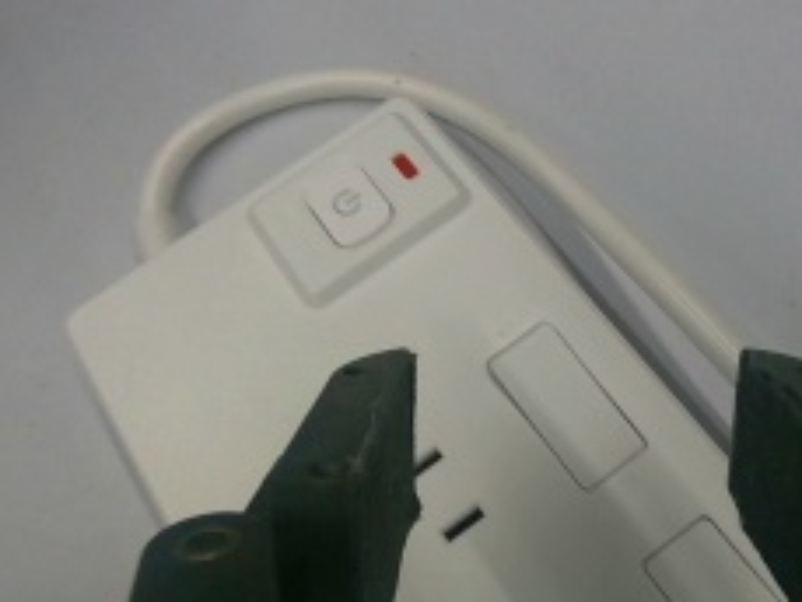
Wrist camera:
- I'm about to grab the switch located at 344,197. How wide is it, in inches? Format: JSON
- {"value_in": 0.5}
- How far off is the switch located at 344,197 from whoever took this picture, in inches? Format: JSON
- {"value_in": 5.8}
